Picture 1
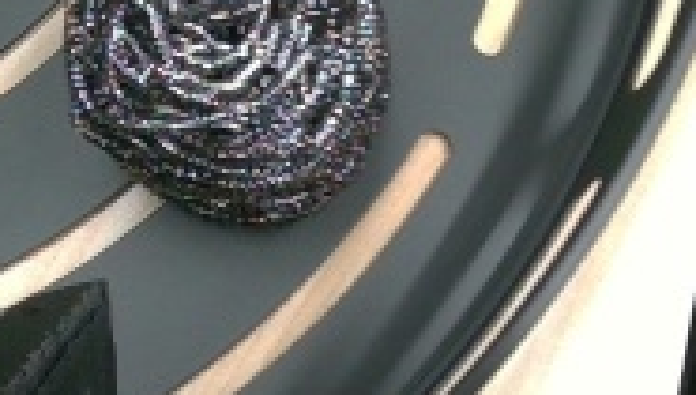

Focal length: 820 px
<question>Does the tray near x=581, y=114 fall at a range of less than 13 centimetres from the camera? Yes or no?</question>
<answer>No</answer>
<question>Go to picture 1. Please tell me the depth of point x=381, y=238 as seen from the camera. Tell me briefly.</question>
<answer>17.4 centimetres.</answer>
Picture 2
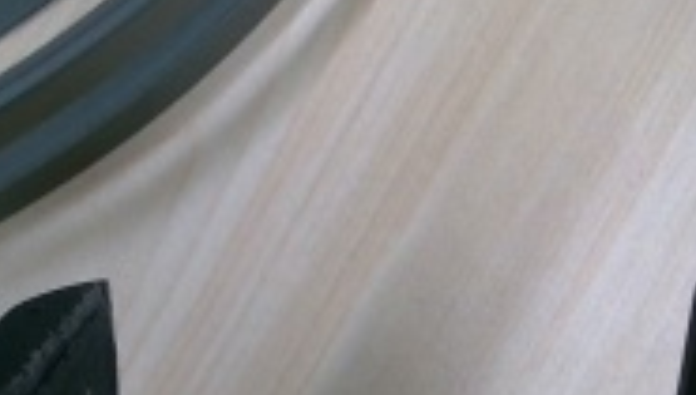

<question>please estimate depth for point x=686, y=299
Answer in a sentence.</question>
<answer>It's 17.1 centimetres away.</answer>
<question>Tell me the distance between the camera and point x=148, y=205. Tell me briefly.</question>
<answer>16.9 centimetres from the camera.</answer>
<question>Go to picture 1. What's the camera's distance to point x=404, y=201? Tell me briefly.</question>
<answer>Close to 17.6 centimetres.</answer>
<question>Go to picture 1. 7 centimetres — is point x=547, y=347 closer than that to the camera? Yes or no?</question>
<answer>No</answer>
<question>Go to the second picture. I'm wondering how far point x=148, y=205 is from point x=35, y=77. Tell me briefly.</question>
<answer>Estimated: 4.3 centimetres.</answer>
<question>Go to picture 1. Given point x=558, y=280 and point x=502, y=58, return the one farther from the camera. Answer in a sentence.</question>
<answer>Point x=502, y=58 is further away.</answer>
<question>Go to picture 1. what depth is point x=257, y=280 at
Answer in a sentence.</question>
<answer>I'd estimate 17.0 centimetres.</answer>
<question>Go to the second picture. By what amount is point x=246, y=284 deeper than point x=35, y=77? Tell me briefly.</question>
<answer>Roughly 3.3 centimetres farther from the camera.</answer>
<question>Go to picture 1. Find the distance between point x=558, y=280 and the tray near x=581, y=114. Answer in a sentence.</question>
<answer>The distance is about 4.7 centimetres.</answer>
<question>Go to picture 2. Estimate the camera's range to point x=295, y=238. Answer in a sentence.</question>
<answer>That's 16.9 centimetres.</answer>
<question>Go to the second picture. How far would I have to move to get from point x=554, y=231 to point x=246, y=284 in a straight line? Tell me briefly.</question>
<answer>6.5 centimetres</answer>
